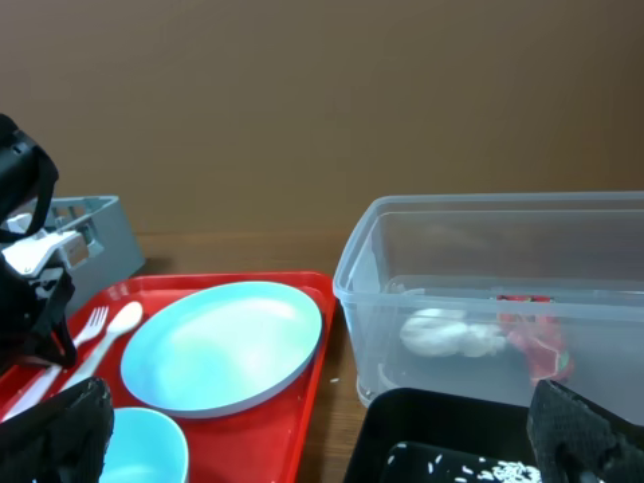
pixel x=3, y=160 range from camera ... 11.7 inches
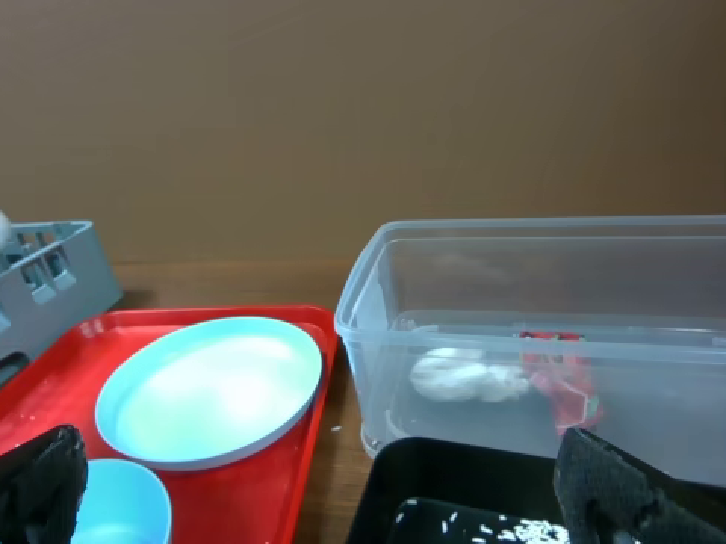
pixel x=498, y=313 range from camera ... 17.6 inches
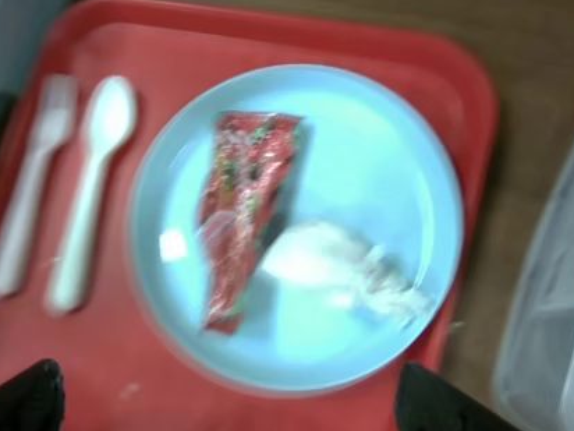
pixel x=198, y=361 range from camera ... 9.8 inches
